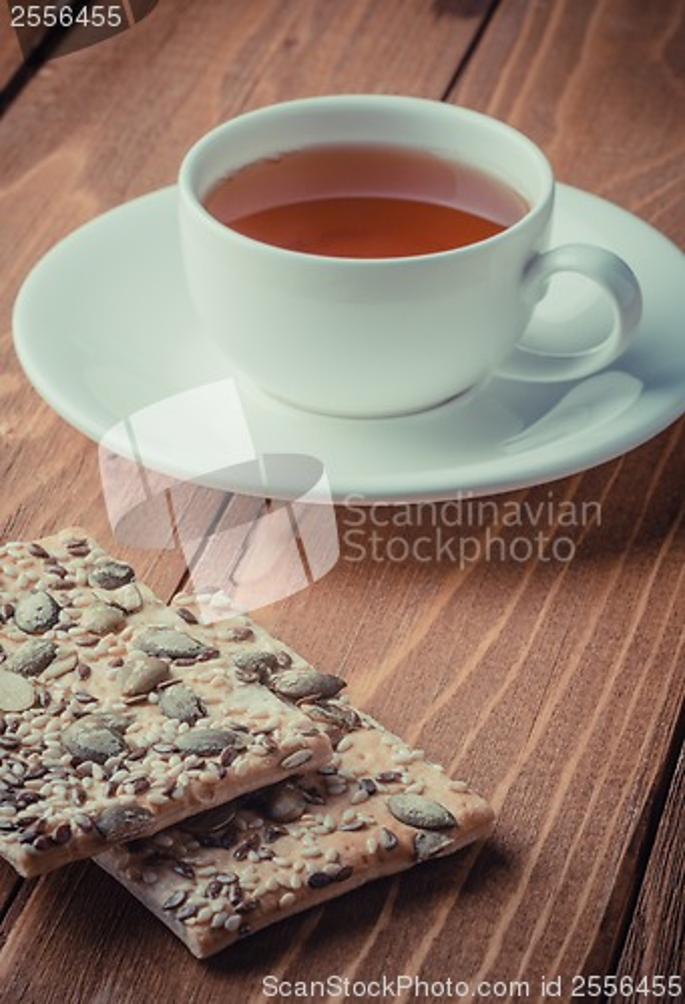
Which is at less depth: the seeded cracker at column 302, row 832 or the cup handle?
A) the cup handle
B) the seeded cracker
B) the seeded cracker
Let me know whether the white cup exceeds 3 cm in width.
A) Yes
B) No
A) Yes
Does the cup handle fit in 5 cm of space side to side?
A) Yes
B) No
A) Yes
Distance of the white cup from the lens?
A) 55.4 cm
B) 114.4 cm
A) 55.4 cm
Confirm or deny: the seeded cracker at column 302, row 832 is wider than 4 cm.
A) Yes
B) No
A) Yes
